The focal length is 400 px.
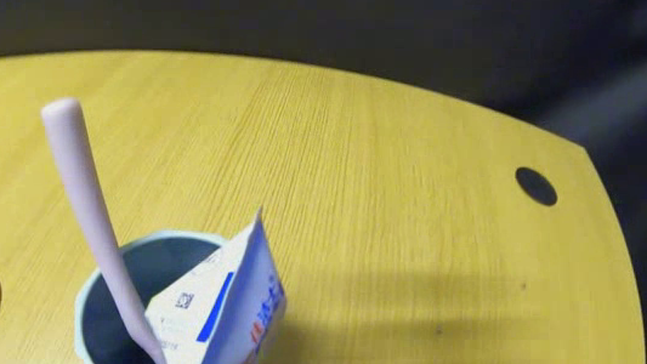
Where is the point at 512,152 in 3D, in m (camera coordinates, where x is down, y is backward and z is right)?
(-0.049, -0.409, 0.219)

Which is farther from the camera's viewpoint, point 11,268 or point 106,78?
point 106,78

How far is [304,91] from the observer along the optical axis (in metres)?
0.416

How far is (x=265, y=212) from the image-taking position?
0.283 m

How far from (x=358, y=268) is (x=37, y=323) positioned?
8.84 inches

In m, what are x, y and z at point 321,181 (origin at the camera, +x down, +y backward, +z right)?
(-0.001, -0.317, -0.002)

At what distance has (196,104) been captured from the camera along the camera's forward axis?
37.4 cm

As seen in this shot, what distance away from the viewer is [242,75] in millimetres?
427

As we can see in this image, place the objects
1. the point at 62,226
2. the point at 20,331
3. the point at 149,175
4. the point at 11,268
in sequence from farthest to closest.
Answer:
the point at 149,175 → the point at 62,226 → the point at 11,268 → the point at 20,331

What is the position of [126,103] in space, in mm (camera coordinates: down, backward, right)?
(-103, -367, -197)

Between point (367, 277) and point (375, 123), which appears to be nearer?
point (367, 277)

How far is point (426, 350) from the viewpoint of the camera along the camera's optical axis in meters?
0.225

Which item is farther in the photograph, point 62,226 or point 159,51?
point 159,51

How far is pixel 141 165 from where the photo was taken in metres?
0.302

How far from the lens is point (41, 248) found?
0.227m

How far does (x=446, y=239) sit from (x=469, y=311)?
6.6cm

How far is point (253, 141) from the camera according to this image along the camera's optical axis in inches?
13.45

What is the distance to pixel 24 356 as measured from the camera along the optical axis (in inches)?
6.53

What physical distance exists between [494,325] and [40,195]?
37.8 cm

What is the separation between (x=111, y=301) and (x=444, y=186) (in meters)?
0.289

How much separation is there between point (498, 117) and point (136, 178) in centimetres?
42.7

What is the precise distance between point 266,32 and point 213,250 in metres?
0.379

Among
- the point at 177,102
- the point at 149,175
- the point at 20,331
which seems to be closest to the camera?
the point at 20,331
